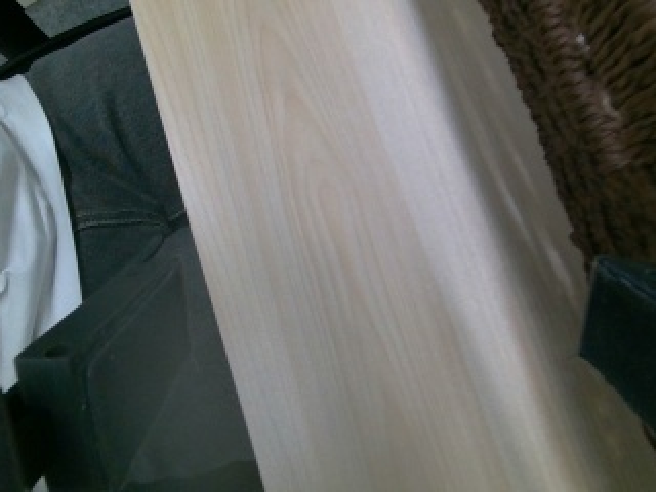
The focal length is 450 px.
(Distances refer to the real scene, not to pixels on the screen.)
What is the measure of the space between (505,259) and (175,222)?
26.5 centimetres

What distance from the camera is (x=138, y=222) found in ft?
1.131

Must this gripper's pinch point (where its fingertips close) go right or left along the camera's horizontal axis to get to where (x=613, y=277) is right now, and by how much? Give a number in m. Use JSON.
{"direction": "right", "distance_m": 0.041}

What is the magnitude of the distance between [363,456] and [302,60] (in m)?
0.197

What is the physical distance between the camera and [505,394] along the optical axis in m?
0.191

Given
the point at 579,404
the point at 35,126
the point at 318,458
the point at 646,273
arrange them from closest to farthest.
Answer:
the point at 646,273, the point at 579,404, the point at 318,458, the point at 35,126

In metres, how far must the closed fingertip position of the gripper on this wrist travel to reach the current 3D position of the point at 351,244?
0.102

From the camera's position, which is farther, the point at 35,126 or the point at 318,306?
the point at 35,126

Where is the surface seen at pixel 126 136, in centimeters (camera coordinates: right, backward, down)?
(-15.5, -34.7, -8.4)

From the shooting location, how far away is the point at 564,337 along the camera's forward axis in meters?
0.187

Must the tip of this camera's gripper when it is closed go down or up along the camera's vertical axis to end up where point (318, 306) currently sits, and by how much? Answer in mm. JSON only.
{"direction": "down", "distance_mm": 23}

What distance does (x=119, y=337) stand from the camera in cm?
6.9

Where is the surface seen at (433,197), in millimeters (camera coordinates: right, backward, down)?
(50, -207, -23)

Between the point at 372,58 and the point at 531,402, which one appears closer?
the point at 531,402

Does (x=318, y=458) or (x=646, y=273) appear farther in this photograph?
(x=318, y=458)

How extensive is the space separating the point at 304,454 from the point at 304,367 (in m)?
0.040

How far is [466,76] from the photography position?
0.689ft

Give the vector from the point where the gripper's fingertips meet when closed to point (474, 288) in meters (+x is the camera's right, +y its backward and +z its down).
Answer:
(0.053, -0.086, 0.013)

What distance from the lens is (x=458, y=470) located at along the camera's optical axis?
192mm

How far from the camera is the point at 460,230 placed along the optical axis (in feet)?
0.664

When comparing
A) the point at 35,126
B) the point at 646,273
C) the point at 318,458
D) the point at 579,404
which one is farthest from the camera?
the point at 35,126

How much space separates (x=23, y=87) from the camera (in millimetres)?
360

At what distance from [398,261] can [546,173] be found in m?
0.077

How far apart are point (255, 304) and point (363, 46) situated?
14.1cm

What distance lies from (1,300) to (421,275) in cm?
26.3

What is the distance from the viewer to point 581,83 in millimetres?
130

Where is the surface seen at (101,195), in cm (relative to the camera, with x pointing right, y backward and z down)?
(-16.9, -33.7, -3.8)
